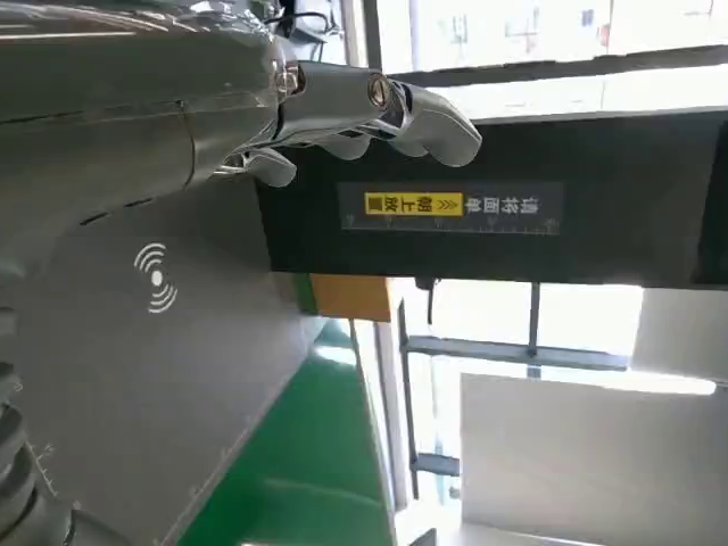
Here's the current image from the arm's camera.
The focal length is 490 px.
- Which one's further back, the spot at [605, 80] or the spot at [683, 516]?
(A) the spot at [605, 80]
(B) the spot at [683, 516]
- (B)
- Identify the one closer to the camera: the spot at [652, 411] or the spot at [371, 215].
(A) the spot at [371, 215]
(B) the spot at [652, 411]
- (A)
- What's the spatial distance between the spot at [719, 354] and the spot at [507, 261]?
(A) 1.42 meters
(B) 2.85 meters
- (B)
